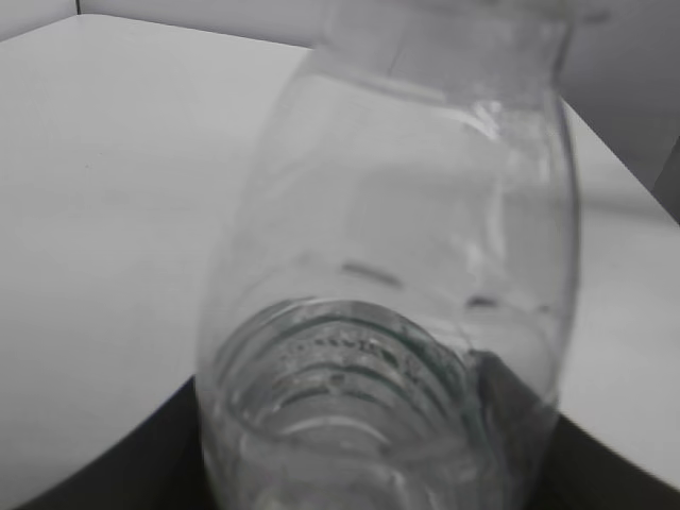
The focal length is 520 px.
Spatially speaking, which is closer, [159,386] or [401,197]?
[159,386]

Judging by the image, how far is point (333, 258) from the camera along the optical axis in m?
0.27

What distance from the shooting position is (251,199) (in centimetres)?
31.4

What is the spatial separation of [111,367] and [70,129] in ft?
0.74

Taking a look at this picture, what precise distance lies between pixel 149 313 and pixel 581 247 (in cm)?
24.7

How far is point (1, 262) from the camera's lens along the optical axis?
236 millimetres

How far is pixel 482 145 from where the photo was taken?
0.43 m

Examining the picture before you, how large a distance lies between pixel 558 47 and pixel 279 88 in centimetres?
33.9

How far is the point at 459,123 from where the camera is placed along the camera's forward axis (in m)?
0.47

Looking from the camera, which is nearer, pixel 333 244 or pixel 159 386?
pixel 159 386

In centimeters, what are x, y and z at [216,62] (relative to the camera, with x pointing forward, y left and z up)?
(53.0, 12.5, 17.7)

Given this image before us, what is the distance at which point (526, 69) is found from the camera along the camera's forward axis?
609mm

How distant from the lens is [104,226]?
10.62 inches

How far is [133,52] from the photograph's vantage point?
518 millimetres

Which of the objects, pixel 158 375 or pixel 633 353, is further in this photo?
pixel 633 353

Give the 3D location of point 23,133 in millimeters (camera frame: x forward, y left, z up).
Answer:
(345, 206, 68)

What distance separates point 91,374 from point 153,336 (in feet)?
0.09

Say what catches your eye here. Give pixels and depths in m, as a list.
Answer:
- bottle [424,211]: 0.330 m
